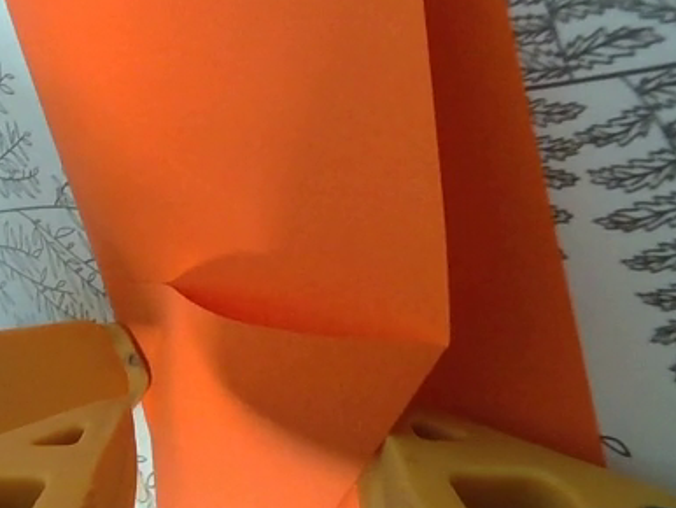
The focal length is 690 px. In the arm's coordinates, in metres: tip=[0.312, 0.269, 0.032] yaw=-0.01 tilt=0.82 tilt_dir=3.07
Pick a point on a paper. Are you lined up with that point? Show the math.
Paper: at (242, 62)
Where the gripper would land if lowered vertically: (290, 404)
Gap right in the image ≈ -0.016 m
Gap up in the image ≈ 0.046 m
Image right, in the arm's axes = (cos(yaw), sin(yaw)) = (cos(-0.01), sin(-0.01)) = (1.000, -0.010)
Image up, in the arm's axes = (-sin(yaw), cos(yaw)) = (0.010, 1.000)
Move = gap right × image right + gap up × image up = -0.016 × (1.000, -0.010) + 0.046 × (0.010, 1.000) = (-0.016, 0.046) m
Target = tip + move = (0.312, 0.269) + (-0.016, 0.046) = (0.296, 0.315) m
Length of the move = √((-0.016)² + 0.046²) = 0.049 m
Lined up (within 0.02 m)? 0.049 ≥ 0.02, so no
